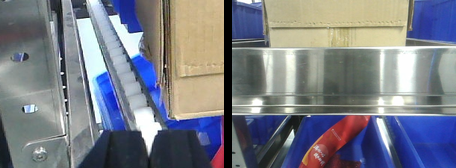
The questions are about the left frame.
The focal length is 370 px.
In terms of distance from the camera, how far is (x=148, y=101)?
43.7cm

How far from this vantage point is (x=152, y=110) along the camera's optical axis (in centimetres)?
42.0

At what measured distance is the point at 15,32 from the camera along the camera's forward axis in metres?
0.270

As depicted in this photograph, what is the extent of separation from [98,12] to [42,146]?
1.775 ft

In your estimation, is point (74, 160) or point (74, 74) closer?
point (74, 160)

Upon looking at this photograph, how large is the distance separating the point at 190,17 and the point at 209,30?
2.3 centimetres

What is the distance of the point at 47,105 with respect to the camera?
29.5 cm

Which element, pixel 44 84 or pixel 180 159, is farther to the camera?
pixel 44 84

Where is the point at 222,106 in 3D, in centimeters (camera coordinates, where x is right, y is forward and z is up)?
(11.6, 38.4, -2.4)

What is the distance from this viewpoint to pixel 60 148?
0.326m

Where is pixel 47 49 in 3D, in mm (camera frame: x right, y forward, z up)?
(-45, 262, 24)

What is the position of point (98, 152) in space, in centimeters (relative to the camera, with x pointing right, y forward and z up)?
(-0.3, 10.1, -1.8)

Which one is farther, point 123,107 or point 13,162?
point 123,107

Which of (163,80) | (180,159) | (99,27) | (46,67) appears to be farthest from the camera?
(99,27)

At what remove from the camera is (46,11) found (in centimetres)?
26.8

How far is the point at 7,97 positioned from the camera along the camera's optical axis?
285mm

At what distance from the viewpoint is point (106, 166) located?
3.73 inches

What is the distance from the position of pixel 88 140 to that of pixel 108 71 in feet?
0.784

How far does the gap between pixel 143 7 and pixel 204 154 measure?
37.5cm

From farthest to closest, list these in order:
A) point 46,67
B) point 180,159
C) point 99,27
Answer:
point 99,27 > point 46,67 > point 180,159

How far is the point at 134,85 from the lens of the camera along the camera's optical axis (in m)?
0.480

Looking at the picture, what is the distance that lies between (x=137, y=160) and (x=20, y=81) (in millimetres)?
202
